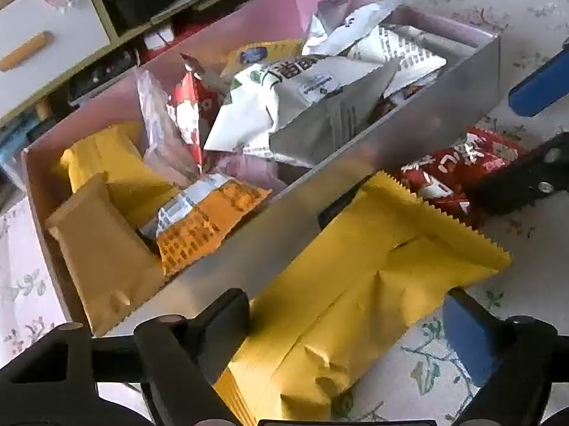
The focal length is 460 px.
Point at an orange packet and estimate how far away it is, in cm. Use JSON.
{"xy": [202, 219], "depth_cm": 16.3}
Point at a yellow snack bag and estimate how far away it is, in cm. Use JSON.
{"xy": [360, 292], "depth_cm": 14.2}
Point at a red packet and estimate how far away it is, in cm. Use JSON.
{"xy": [445, 174], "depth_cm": 18.5}
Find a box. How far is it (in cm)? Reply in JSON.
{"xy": [324, 189], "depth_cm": 18.3}
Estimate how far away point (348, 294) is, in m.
0.143
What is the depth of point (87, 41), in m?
0.786
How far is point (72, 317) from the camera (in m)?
0.147
